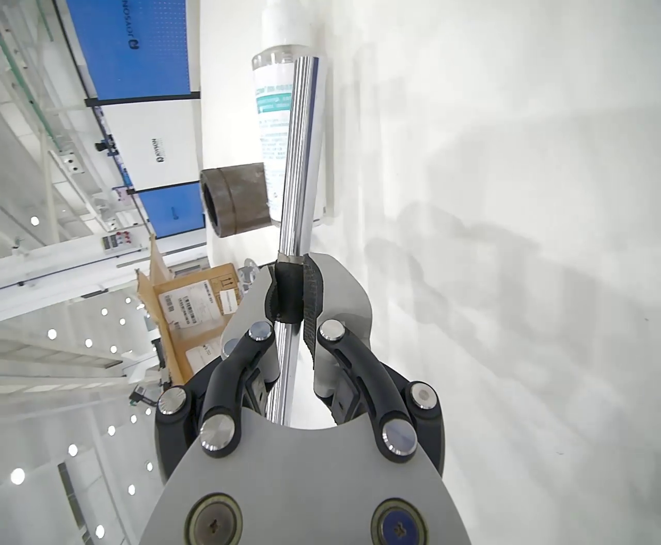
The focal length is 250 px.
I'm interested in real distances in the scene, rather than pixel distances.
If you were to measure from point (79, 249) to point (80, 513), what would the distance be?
4.118 meters

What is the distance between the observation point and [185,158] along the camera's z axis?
3.357 metres

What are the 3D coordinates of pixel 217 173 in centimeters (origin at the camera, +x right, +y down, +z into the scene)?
(-6.7, -6.6, 17.1)

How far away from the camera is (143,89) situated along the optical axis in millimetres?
2408

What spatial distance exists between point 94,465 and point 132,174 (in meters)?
4.964

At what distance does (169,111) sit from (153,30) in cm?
82.3

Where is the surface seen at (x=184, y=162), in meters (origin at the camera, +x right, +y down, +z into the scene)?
(-1.814, -1.482, 3.407)

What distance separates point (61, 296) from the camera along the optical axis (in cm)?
371.6

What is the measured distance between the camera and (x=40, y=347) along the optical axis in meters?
3.655

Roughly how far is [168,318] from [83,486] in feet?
19.234

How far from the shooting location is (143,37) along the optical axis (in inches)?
79.43

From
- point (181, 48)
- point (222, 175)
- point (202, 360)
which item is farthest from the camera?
point (181, 48)

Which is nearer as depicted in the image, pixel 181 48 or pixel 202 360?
pixel 202 360

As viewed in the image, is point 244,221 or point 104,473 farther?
point 104,473

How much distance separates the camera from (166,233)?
456.1cm

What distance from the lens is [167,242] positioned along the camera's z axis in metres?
4.668

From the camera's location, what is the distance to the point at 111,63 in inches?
82.07
